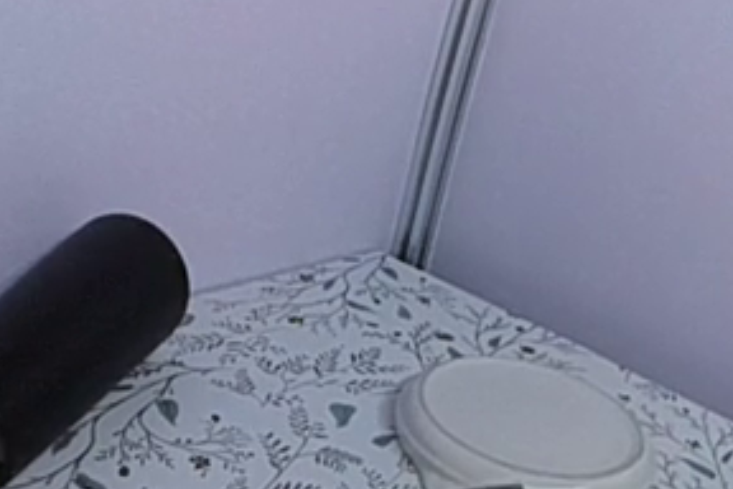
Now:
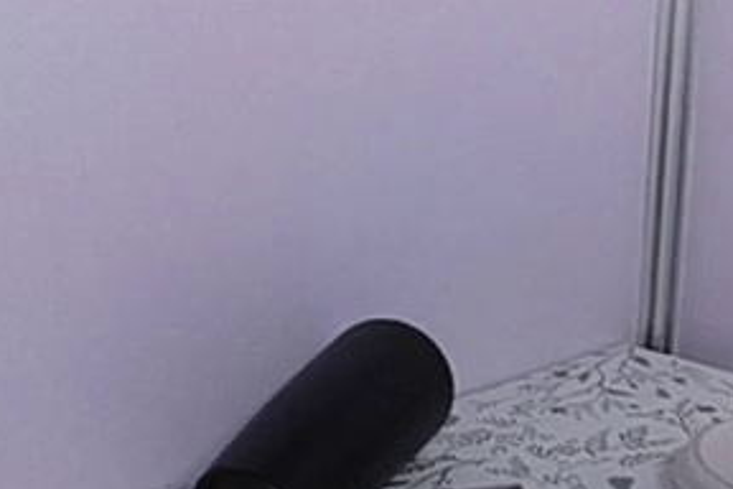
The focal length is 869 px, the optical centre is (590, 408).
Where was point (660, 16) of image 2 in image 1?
out of view
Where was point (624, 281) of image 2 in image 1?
[388, 188]
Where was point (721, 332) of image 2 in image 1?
[477, 253]
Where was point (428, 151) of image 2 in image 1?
[203, 40]
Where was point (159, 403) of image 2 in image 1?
out of view
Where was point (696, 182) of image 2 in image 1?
[478, 99]
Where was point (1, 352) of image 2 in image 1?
out of view
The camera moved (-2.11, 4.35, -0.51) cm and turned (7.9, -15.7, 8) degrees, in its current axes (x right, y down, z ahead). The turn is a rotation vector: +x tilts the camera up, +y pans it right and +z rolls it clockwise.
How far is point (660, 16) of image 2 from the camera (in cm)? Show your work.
Same point in image 1: out of view, so can't triangulate
Estimated depth ≈ 81.3 cm
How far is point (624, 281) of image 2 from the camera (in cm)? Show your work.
Same point in image 1: (388, 188)
Lens distortion: too large to triangulate
Estimated depth ≈ 88.8 cm
